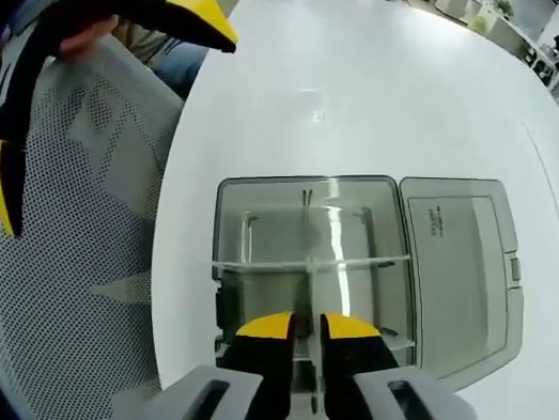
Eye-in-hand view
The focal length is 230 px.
camera-to-surface at (x=301, y=224) distance (inches):
6.9
the white counter at pixel (x=368, y=81) distance to camera (inches):
9.2
the surface at (x=304, y=263) depth (from camera) (inches):
6.5
depth of the surface at (x=179, y=274) (inches):
6.7
straight-line distance the surface at (x=376, y=94) to the white counter at pixel (x=368, y=81) (inches):
1.0
